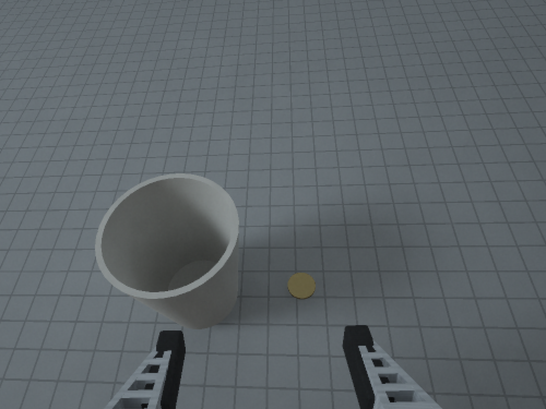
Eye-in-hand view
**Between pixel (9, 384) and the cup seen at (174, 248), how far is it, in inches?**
5.1 in

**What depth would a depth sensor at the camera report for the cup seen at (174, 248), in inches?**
9.1 in

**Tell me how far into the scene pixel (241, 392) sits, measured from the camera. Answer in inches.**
8.0 in

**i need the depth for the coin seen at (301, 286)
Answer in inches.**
9.4 in

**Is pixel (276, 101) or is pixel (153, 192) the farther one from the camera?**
pixel (276, 101)

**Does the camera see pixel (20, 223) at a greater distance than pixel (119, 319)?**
yes

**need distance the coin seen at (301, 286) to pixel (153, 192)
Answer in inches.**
4.4 in

